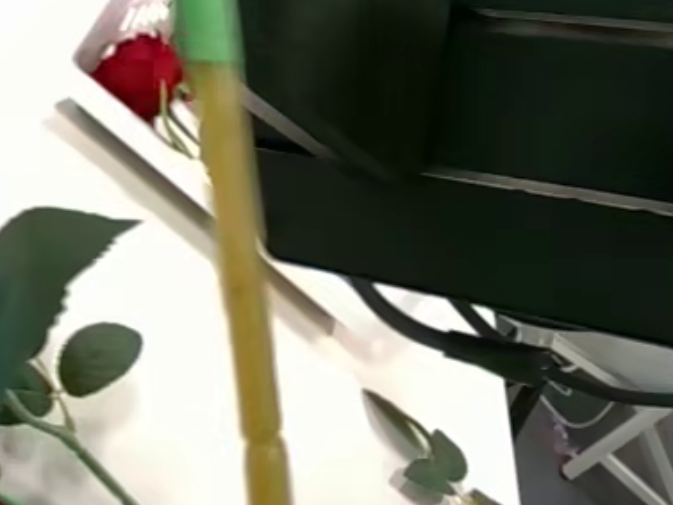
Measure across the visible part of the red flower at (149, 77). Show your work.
Real size ≈ 6.1 cm
Endpoints: (117, 49), (172, 97)
Size in the image = sqrt((172 - 117)^2 + (97 - 49)^2) = 73 px
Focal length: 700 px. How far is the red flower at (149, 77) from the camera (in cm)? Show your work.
Distance from the camera = focal length * real size / size in the image = 700 * 6.1 / 73 = 58.5 cm
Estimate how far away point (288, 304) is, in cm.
59.7
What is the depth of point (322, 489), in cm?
45.4
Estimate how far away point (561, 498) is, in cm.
237.9
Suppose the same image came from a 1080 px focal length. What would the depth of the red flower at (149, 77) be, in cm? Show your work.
Distance from the camera = focal length * real size / size in the image = 1080 * 6.1 / 73 = 90.2 cm
